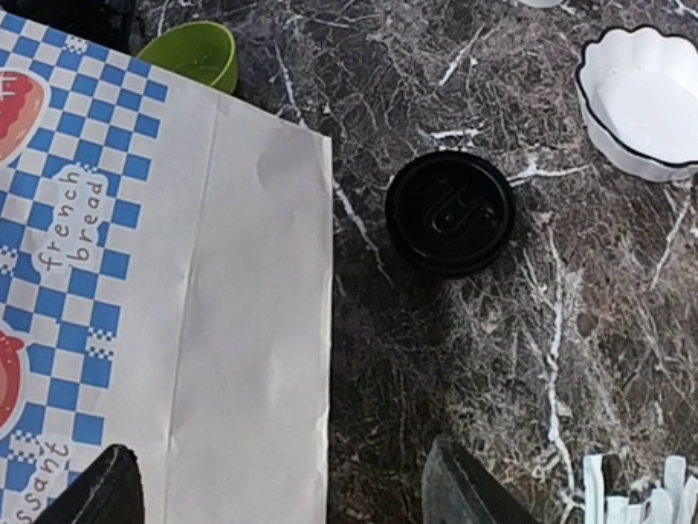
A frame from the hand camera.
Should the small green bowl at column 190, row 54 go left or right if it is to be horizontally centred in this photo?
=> right
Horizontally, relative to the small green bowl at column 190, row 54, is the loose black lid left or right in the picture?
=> right
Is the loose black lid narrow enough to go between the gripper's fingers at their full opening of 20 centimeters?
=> Yes.
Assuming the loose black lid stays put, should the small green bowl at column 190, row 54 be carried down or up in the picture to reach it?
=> down
